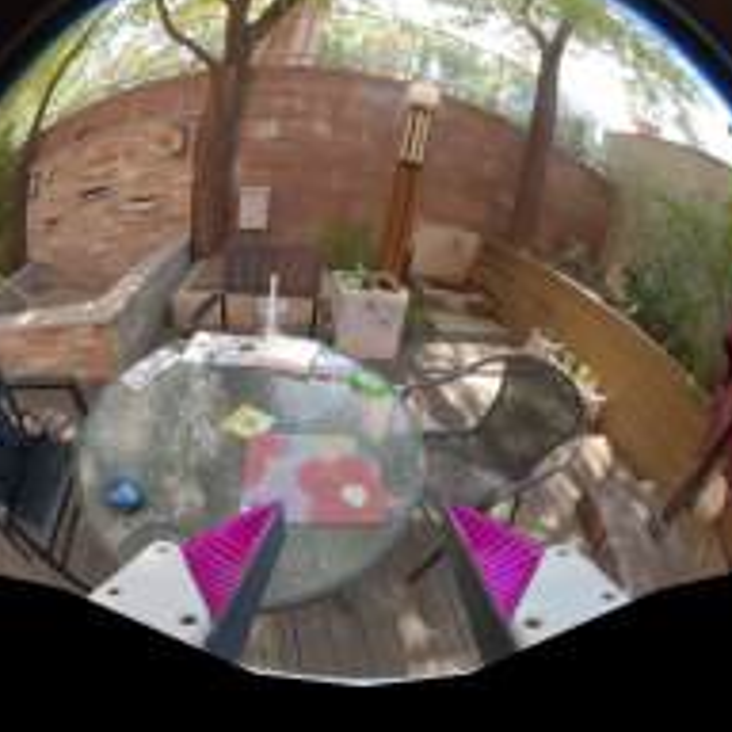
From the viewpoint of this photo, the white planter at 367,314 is 2.1 m away.
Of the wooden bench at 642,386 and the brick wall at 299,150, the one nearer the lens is the wooden bench.
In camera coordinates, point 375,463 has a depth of 0.6 m.
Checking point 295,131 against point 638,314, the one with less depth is point 638,314.
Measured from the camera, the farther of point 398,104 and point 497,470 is point 398,104.
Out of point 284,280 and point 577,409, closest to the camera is point 577,409.
